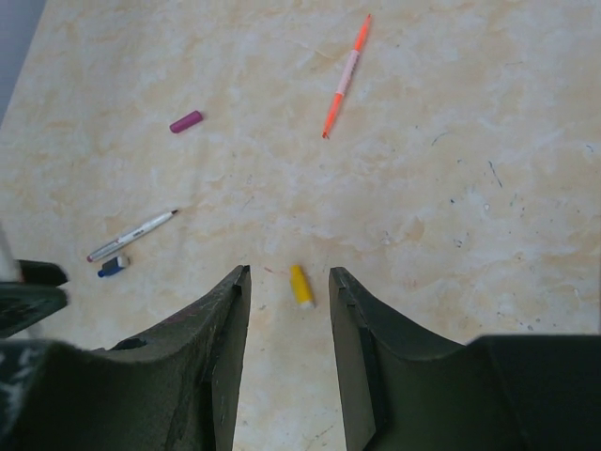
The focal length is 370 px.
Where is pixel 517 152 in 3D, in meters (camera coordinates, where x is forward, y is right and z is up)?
(0.290, 0.173, 0.060)

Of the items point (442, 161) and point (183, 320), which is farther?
point (442, 161)

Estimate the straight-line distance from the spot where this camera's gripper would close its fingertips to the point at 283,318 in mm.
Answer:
194

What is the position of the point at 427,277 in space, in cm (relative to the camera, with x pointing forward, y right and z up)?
(29.4, 10.2, -3.9)

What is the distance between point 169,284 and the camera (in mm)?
390

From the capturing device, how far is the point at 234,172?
393mm

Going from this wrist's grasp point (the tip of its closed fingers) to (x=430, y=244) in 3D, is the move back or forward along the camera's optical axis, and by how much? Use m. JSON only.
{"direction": "forward", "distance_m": 0.150}

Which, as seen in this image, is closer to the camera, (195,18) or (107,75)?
(195,18)

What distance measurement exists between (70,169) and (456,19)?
1.646ft

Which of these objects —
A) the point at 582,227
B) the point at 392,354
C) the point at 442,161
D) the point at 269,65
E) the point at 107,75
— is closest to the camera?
the point at 392,354

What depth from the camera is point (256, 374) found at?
330mm

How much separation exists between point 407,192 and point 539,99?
127 mm

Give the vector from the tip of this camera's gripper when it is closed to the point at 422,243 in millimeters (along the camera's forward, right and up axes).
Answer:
(153, 104, 8)

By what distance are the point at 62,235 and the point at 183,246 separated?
20.2 centimetres

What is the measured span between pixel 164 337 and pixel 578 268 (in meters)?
0.287

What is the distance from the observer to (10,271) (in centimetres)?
16.7

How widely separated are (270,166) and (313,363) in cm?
19.3

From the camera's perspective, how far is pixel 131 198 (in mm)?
442

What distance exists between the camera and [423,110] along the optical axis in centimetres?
32.9

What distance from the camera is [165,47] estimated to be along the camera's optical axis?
48.7 centimetres

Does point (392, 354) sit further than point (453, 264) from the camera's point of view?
No

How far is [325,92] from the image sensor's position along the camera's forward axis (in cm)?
37.3

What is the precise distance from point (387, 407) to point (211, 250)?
0.336 meters

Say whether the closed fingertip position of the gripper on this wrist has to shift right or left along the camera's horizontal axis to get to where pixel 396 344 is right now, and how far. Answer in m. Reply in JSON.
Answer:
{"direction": "right", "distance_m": 0.024}

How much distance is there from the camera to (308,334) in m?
0.320

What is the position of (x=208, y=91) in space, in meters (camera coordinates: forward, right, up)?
(0.437, -0.110, 0.163)

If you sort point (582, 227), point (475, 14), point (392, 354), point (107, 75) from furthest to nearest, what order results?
1. point (107, 75)
2. point (475, 14)
3. point (582, 227)
4. point (392, 354)
